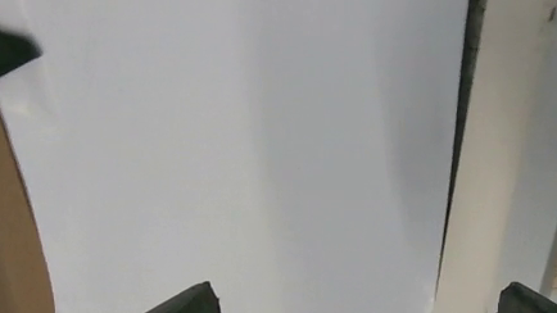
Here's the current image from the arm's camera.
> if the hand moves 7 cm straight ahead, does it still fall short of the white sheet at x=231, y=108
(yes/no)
yes
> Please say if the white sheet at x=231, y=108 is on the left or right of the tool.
left
